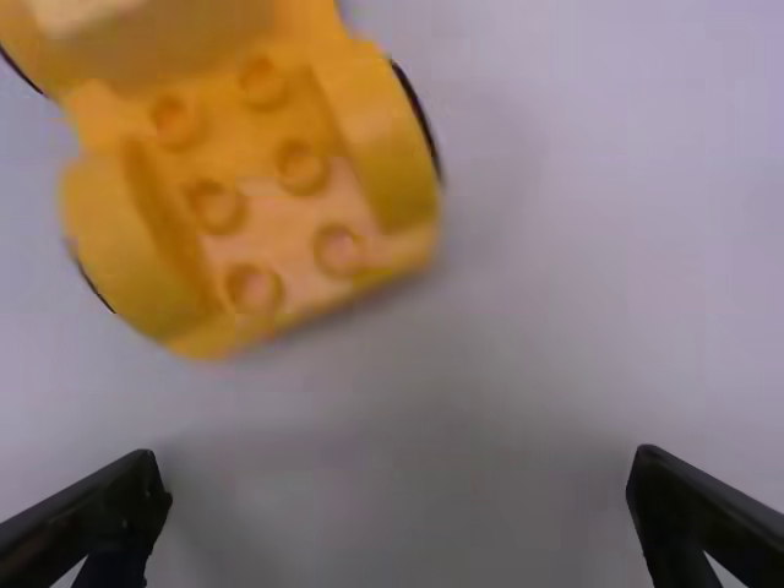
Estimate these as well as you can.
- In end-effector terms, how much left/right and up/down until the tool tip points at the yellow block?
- Just 0.024 meters to the left and 0.055 meters up.
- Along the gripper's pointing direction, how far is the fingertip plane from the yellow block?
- The yellow block: 0.009 meters.
